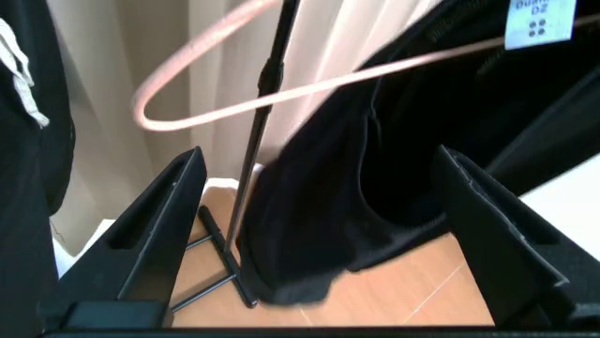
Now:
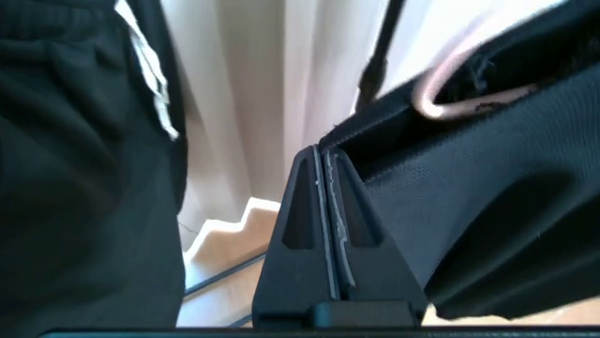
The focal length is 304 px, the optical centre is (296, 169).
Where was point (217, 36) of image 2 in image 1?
[111, 15]
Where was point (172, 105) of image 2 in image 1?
[44, 88]
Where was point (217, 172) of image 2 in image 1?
[112, 165]
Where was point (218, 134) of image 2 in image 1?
[114, 124]
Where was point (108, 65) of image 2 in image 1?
out of view
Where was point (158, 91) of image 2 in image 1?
[18, 71]
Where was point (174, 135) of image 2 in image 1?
[44, 122]
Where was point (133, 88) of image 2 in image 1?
out of view
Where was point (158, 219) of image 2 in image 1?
[21, 217]
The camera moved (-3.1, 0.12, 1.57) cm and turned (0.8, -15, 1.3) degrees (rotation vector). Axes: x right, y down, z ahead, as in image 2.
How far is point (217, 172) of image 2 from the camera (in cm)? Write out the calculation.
Match in image 1: (112, 165)
Lens distortion: small
With the camera's turn undone = (112, 165) rotated by (-0.8, 15, -1.3) degrees = (208, 172)
Disparity in x = 208 - 217 = -9 px, too small to triangulate
Depth ≈ 83.5 cm
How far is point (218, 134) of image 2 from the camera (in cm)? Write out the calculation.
Match in image 1: (114, 124)
Lens distortion: small
With the camera's turn undone = (114, 124) rotated by (-0.8, 15, -1.3) degrees = (209, 136)
Disparity in x = 209 - 218 = -9 px, too small to triangulate
Depth ≈ 74.2 cm
